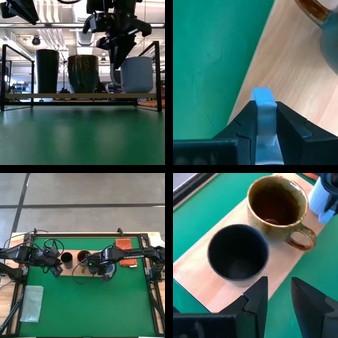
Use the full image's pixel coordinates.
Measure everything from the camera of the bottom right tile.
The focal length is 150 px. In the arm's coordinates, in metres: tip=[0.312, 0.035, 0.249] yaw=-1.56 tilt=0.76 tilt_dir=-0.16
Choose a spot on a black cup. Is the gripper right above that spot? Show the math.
Black cup: at (238, 257)
Going straight down, the gripper lands at: (254, 306)
Error right in the picture ≈ -0.040 m
Error up in the picture ≈ 0.090 m
Picture right, in the arm's axes = (cos(yaw), sin(yaw)) = (cos(-1.56), sin(-1.56)) = (0.011, -1.000)
Picture up, in the arm's axes = (-sin(yaw), cos(yaw)) = (1.000, 0.011)
Move = error right × picture right + error up × picture up = -0.040 × (0.011, -1.000) + 0.090 × (1.000, 0.011) = (0.090, 0.041) m
Target = tip + move = (0.312, 0.035) + (0.090, 0.041) = (0.402, 0.076) m
Distance to move = √(0.090² + 0.041²) = 0.099 m
Lined up (within 0.02 m)? 0.099 ≥ 0.02, so no
